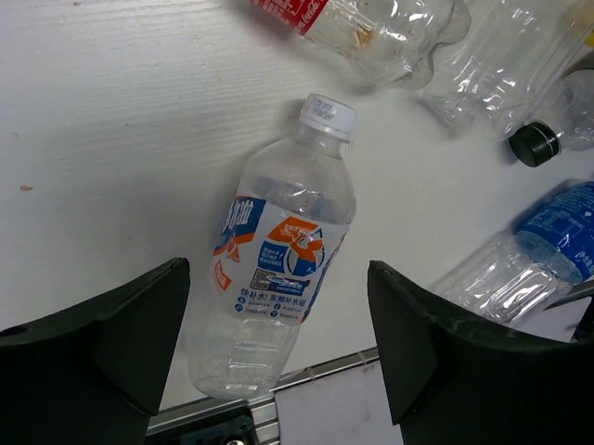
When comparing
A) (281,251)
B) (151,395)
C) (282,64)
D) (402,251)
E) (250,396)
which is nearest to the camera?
(151,395)

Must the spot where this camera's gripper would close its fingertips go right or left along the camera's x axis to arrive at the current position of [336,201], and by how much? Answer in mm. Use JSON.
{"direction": "right", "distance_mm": 30}

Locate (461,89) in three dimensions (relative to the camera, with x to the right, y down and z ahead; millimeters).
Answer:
(105, -83, 220)

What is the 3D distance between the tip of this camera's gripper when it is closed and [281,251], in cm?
4.6

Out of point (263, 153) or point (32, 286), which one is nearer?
point (263, 153)

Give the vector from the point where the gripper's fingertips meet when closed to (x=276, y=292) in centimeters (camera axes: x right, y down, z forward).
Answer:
(-0.2, 2.1, 5.5)

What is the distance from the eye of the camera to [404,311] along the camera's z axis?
98mm

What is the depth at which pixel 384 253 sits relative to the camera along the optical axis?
303 millimetres

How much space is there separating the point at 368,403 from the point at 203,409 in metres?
0.172

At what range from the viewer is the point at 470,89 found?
218mm

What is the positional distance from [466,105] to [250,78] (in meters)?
0.133

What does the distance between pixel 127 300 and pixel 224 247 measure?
0.113 metres

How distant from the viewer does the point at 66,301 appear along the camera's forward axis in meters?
0.238

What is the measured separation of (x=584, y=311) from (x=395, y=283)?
1.501 feet

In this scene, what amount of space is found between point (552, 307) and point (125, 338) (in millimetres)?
464

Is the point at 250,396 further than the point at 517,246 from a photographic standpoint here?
No

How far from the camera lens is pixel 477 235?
1.074ft

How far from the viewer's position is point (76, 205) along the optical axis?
21.4 centimetres

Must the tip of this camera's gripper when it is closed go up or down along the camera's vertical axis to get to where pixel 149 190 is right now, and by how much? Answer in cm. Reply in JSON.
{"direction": "up", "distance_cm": 3.9}

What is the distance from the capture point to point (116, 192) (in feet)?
0.716

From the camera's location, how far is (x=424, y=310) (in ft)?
0.297

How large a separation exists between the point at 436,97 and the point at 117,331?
22.7cm

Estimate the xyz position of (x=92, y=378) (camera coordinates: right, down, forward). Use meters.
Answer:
(-0.044, 0.034, 0.080)

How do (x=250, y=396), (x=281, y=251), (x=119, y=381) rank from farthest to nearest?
(x=250, y=396)
(x=281, y=251)
(x=119, y=381)

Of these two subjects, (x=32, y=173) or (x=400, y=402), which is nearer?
(x=400, y=402)

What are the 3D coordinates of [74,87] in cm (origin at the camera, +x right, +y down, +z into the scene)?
(-11.3, -7.3, 18.9)

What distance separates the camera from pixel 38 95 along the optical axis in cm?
18.6
